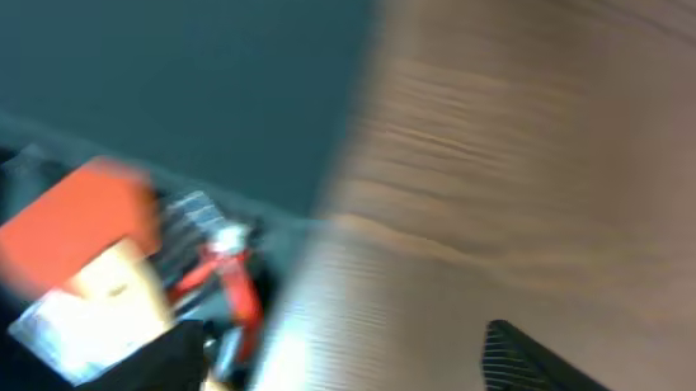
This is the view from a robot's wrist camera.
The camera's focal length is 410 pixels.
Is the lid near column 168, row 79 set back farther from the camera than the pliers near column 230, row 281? Nope.
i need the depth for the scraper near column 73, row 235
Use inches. Maybe 9.5 in.
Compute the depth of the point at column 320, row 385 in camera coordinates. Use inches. Somewhere near 12.6 in.
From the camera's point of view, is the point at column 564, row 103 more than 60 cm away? Nope.
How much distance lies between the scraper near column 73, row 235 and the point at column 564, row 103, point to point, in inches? ~12.9 in
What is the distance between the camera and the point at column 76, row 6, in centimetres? Around 20.5 cm.
